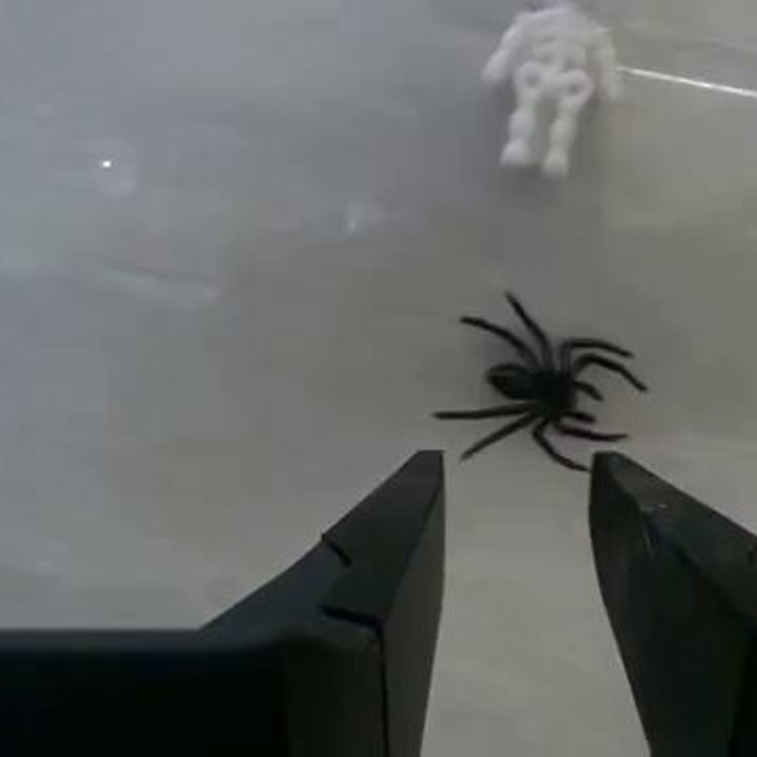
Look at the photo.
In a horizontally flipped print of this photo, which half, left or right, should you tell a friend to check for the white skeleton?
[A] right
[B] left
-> B
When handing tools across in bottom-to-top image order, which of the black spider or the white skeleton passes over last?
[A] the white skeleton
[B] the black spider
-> A
